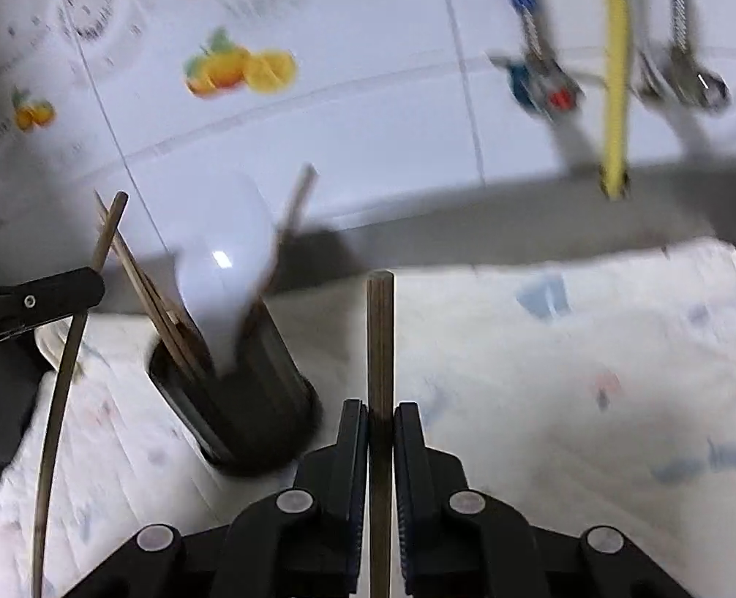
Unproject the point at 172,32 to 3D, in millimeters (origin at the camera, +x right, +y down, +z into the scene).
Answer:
(-169, -227, 308)

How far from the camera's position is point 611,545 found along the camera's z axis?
2.42 inches

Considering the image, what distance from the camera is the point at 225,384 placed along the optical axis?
0.907 feet

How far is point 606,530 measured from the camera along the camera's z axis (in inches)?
2.58

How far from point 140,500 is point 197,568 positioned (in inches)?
13.45

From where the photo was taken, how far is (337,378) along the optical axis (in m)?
0.395

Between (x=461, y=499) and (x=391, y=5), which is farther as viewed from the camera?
(x=391, y=5)

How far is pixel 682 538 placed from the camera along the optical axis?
196 mm

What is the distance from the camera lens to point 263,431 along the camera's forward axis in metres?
0.311

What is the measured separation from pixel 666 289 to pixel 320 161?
0.335m

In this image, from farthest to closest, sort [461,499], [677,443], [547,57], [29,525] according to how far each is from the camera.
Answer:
[29,525], [547,57], [677,443], [461,499]

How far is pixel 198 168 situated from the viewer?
0.389m

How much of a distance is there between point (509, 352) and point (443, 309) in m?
0.071

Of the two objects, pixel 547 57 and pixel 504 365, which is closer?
pixel 547 57

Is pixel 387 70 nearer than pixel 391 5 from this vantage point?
No

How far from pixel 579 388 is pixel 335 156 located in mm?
279

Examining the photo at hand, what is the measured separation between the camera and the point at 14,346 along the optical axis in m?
0.451

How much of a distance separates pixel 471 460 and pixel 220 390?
0.584 feet

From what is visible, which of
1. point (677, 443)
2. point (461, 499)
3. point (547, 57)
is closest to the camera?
point (461, 499)

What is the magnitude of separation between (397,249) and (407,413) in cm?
29.8

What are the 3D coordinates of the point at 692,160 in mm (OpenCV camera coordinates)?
(311, -132, 333)

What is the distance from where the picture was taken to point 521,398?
324 mm

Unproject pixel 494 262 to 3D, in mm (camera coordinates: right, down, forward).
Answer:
(117, -34, 401)
